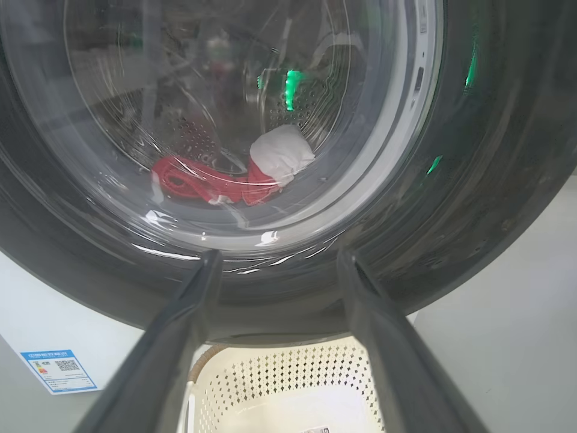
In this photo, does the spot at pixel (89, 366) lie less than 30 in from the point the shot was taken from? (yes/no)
Yes.
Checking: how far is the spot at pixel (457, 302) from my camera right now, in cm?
64.4 cm.
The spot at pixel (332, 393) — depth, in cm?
46.5 cm.
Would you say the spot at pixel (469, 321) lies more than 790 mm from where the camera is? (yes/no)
No.
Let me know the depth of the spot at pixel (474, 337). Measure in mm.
572 mm.
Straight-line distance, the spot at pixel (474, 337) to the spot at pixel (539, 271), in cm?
33.8 cm.
